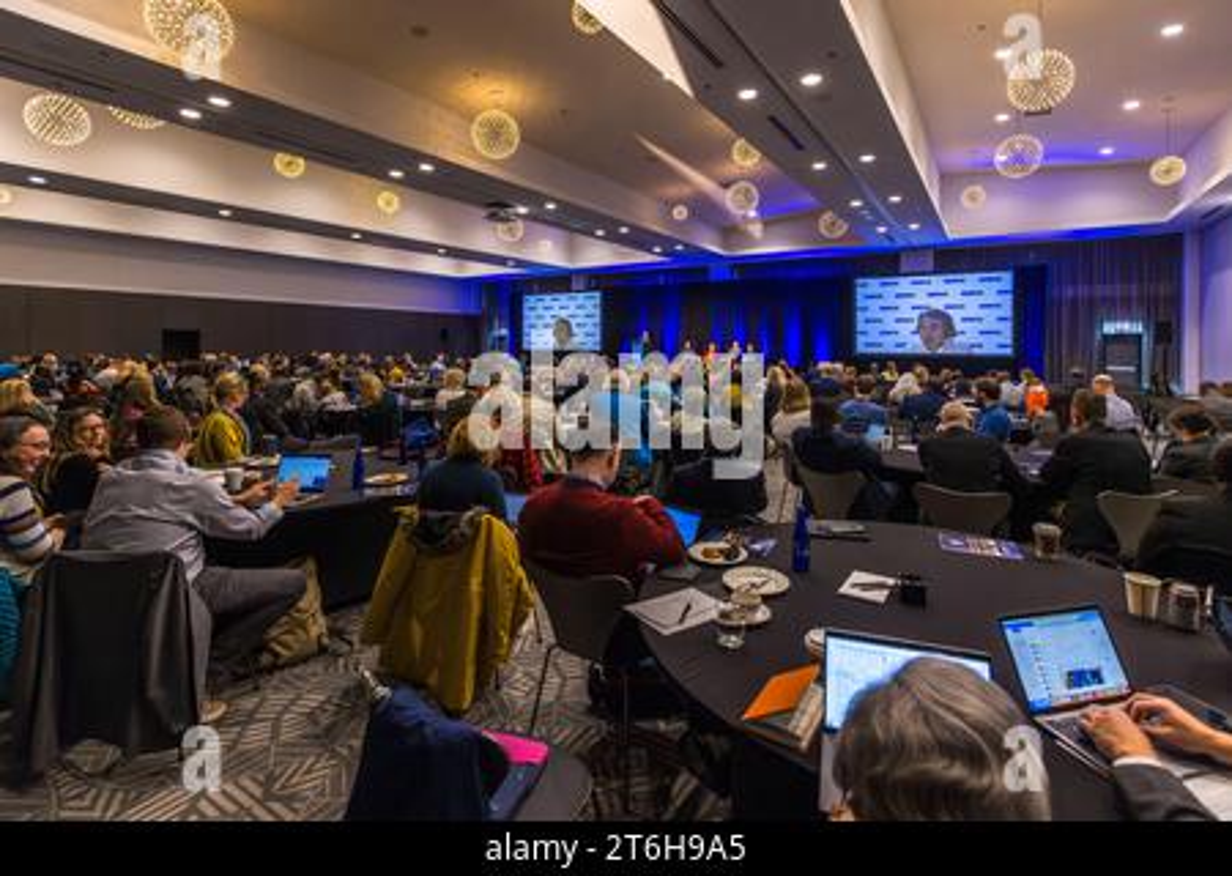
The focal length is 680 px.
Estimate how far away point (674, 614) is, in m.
2.150
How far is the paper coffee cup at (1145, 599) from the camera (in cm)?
207.9
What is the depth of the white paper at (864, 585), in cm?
234.2
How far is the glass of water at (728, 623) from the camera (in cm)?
194.0
